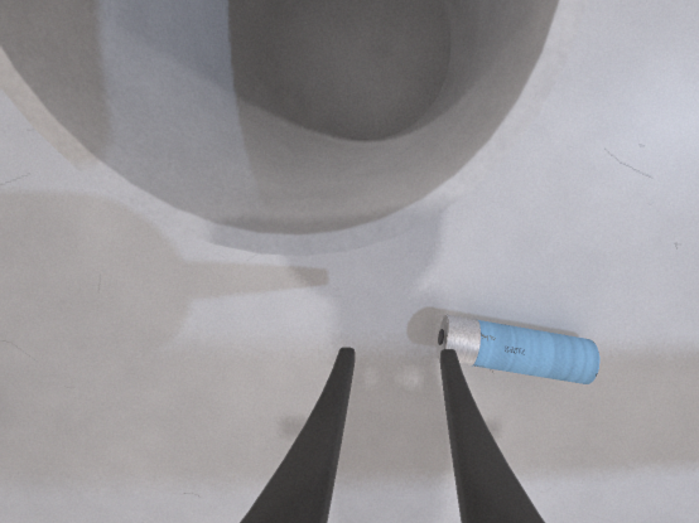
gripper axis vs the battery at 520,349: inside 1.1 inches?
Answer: No
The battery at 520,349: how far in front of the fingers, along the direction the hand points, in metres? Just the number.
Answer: 0.041
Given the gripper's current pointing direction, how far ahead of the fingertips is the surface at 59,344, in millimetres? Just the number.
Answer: 61
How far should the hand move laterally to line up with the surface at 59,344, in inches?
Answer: left by 6.6
